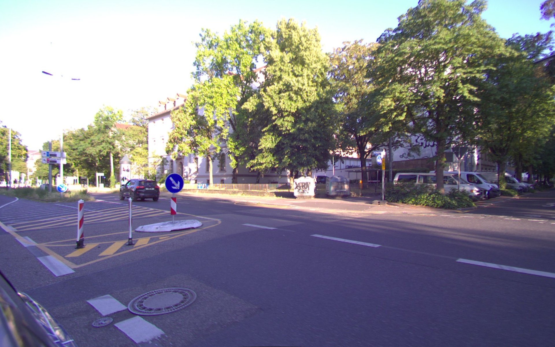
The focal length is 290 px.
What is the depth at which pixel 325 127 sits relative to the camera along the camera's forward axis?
88.4ft

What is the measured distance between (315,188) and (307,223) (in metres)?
11.1

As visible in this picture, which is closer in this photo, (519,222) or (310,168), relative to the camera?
(519,222)

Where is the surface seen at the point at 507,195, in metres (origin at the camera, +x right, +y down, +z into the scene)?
(21.92, 2.08, 26.99)

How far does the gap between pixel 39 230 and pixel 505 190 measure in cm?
3536

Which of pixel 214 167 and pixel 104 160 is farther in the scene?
pixel 104 160

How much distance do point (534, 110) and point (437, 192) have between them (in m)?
17.3

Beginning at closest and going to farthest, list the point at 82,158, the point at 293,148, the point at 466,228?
the point at 466,228
the point at 293,148
the point at 82,158

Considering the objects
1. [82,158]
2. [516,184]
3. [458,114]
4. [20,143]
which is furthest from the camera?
[82,158]

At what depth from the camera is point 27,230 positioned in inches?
389

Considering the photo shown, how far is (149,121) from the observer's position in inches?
2252

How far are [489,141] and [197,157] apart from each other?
3232 centimetres

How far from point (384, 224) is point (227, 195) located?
2105 centimetres

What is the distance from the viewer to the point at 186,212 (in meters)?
15.0

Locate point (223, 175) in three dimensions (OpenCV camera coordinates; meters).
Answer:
(-7.00, 0.46, 40.76)

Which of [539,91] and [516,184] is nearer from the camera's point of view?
[539,91]

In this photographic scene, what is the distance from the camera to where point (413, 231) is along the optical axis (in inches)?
345

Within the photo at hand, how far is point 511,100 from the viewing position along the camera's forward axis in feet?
46.9

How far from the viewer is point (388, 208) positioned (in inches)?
637

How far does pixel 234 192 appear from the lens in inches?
1143

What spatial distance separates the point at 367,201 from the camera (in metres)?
21.2

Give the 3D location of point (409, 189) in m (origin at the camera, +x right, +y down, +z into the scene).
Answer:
(8.34, 1.00, 17.61)

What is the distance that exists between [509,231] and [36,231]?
15.0 m
